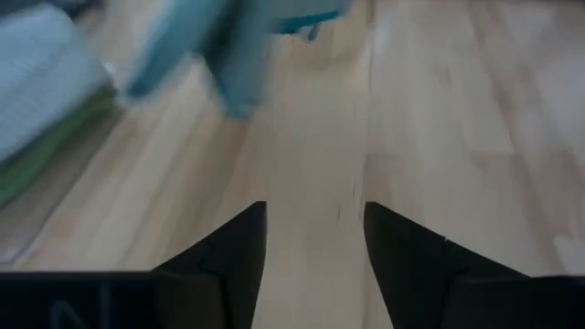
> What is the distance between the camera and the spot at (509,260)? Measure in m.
0.210 meters, roughly.
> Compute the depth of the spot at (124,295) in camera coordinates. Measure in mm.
Roughly 34 millimeters.
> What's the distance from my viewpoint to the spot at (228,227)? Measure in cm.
8.1 centimeters.
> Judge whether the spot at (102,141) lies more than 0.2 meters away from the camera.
Yes.
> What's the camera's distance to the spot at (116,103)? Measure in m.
Close to 0.294 meters.
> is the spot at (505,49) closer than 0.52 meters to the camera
Yes.
